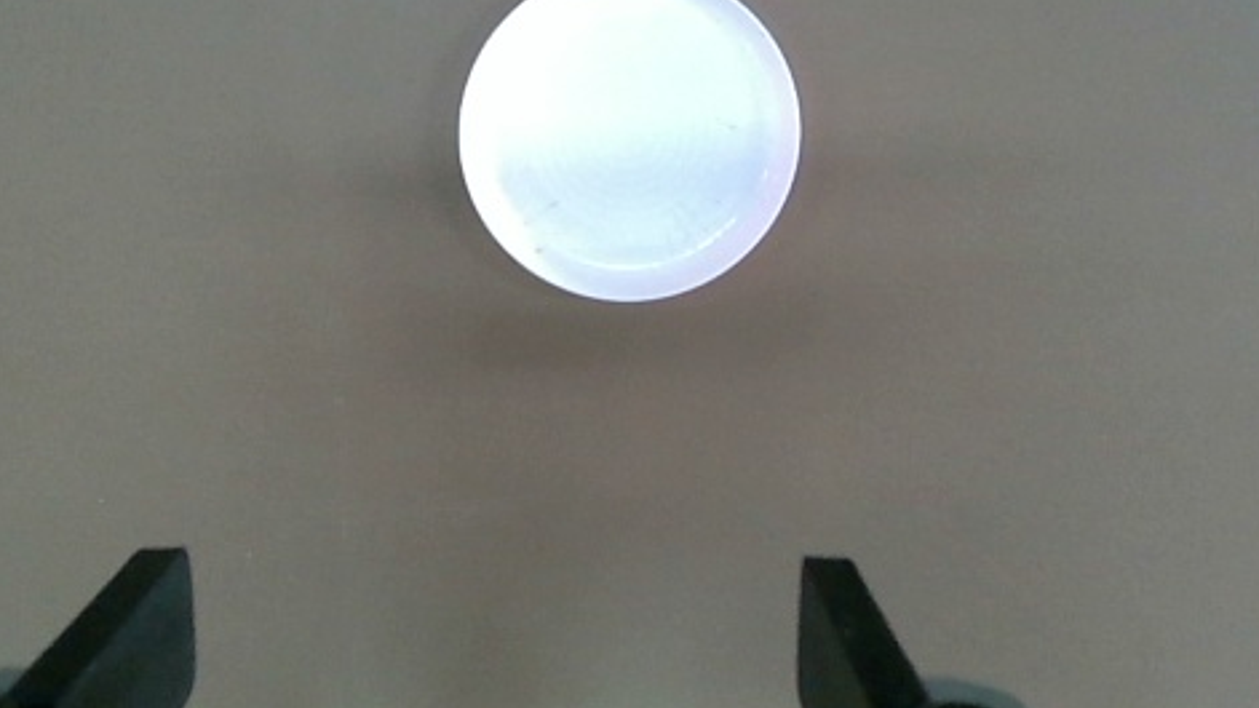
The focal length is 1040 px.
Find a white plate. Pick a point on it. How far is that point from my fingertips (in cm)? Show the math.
Where the fingertips would meet: at (505, 581), depth ≈ 16.4 cm
White plate: at (629, 113), depth ≈ 57.0 cm
Ahead = object depth − fingertip depth = 57.0 − 16.4 = 40.6 cm
Right of the fingertips ≈ 4.2 cm
Down from the fingertips ≈ -11.0 cm
Distance = √(ahead² + right² + down²) = √(40.6² + 4.2² + (-11.0)²) = 42.3 cm
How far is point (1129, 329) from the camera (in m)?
0.60
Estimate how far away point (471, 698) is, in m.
0.65
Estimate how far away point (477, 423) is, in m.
0.61
